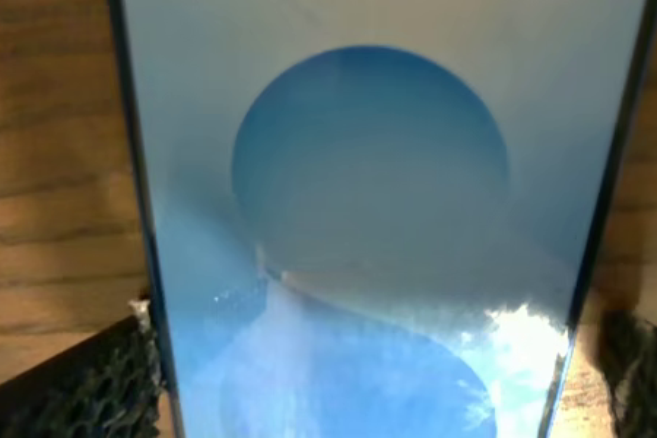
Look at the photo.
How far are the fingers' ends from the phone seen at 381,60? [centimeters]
5.6 centimeters
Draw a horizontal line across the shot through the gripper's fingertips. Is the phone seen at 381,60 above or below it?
above
